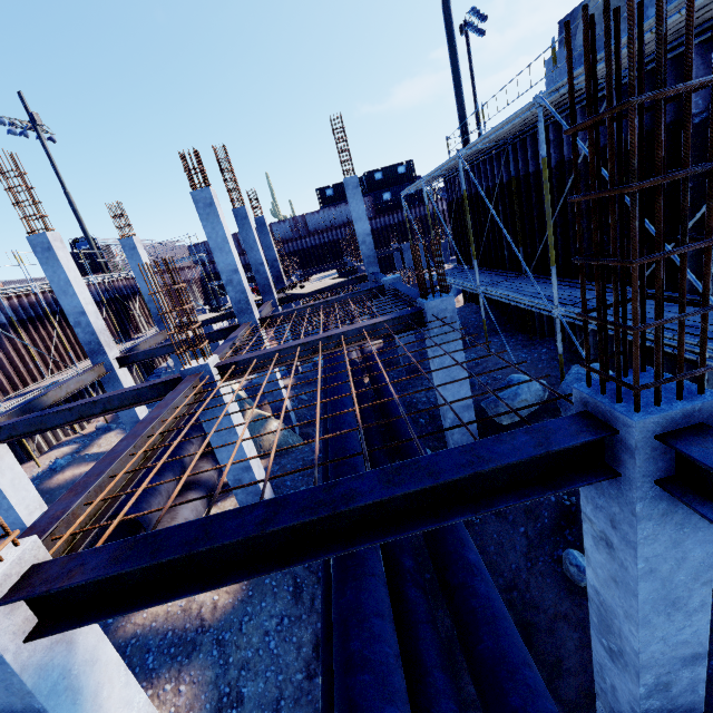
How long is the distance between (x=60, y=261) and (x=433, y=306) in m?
11.3

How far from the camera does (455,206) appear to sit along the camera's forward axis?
16.0 m

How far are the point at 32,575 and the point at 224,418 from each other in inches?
189

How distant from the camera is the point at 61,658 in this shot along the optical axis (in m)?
2.75

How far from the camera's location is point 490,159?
11852mm

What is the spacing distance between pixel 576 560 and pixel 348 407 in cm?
519

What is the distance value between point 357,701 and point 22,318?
20.1m

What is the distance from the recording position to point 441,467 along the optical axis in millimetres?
2549

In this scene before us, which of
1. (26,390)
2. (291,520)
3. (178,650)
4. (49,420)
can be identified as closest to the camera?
(291,520)

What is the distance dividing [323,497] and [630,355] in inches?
343

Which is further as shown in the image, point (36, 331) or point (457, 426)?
point (36, 331)

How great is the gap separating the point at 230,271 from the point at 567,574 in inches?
438

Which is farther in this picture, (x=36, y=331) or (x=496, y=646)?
(x=36, y=331)

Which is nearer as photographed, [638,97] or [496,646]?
[638,97]

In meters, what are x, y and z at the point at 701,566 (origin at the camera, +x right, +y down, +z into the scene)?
(2.61, 1.59, 2.70)

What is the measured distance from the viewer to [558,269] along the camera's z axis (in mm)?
9992

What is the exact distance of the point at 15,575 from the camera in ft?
8.48

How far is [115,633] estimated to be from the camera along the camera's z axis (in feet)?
20.5

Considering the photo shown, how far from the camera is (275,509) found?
2.58 m

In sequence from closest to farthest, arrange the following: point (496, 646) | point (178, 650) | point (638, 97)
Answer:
point (638, 97) → point (496, 646) → point (178, 650)

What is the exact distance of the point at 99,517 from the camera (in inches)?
148

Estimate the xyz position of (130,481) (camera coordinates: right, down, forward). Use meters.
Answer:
(-2.72, 1.51, 4.30)

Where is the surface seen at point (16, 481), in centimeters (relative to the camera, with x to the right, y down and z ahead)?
(-739, 272, 774)
